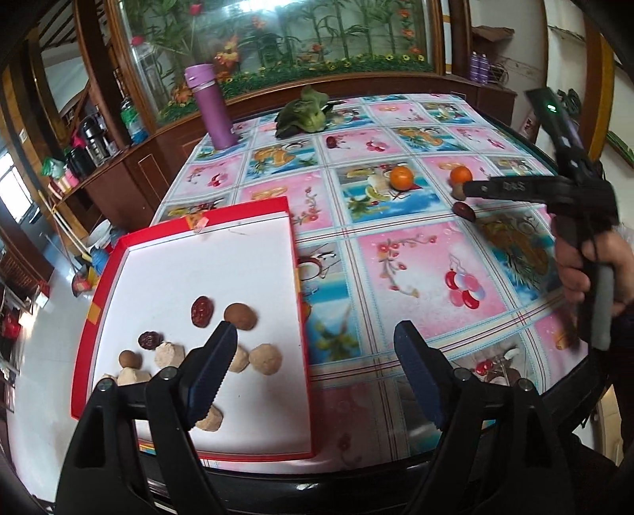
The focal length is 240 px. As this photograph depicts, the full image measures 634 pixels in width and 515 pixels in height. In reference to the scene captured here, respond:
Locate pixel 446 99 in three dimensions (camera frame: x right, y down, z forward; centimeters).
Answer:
(38.3, -46.8, 51.4)

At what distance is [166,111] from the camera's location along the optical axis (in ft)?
3.41

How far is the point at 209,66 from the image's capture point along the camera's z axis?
0.36m

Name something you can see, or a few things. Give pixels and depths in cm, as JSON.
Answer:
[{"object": "tablecloth", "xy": [416, 277], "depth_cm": 21.4}]

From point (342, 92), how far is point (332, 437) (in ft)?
4.71

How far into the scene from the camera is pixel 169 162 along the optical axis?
1.23 meters

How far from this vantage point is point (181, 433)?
0.151ft

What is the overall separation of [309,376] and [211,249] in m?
0.19

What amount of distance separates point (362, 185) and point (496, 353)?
26.0 centimetres

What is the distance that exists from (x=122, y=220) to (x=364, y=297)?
5.731ft

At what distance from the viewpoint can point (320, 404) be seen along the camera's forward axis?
6.19 inches

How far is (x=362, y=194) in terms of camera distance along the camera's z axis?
305mm

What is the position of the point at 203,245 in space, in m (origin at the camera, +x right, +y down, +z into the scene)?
(-0.137, -0.020, 0.279)

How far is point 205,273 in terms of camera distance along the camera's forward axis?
0.812 ft

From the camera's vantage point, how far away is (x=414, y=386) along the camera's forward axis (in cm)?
8.2

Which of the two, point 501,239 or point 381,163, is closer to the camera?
point 501,239

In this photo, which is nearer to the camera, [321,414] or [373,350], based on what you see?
[321,414]

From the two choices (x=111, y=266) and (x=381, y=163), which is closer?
(x=111, y=266)
